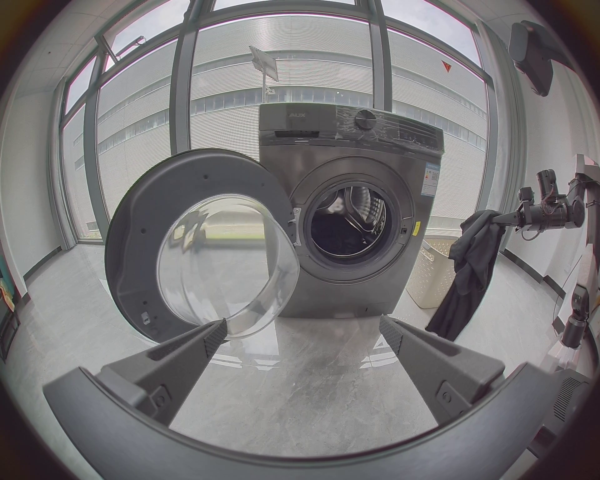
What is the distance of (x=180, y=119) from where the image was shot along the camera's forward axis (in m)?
0.853

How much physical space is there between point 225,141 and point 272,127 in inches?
36.50

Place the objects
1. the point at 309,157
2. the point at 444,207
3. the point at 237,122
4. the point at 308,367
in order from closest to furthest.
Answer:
the point at 309,157, the point at 308,367, the point at 237,122, the point at 444,207

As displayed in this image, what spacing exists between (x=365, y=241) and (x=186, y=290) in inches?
25.80

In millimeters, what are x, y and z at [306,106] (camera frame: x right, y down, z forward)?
(19, -360, 361)

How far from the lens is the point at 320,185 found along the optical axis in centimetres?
46.6

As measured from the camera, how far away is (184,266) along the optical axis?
0.240 m

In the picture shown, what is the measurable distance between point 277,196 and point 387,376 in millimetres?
738

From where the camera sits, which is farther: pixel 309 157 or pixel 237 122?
pixel 237 122

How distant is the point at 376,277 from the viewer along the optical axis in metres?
0.600

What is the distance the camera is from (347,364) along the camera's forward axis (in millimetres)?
519

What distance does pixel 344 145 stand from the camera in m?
0.404

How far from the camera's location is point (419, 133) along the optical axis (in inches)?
14.42

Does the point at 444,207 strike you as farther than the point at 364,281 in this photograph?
Yes

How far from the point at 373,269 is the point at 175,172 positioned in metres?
0.654

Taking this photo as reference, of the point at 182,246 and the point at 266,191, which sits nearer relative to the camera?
the point at 182,246

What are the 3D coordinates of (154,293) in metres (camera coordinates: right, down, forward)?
(-0.241, 0.090, 0.207)

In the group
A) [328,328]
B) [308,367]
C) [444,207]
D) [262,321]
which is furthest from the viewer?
[444,207]

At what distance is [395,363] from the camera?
0.496m

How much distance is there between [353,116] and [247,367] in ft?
2.968

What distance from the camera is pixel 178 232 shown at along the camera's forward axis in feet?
0.732

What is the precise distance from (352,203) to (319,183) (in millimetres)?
351

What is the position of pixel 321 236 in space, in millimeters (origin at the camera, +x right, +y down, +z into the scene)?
(102, -16, 763)
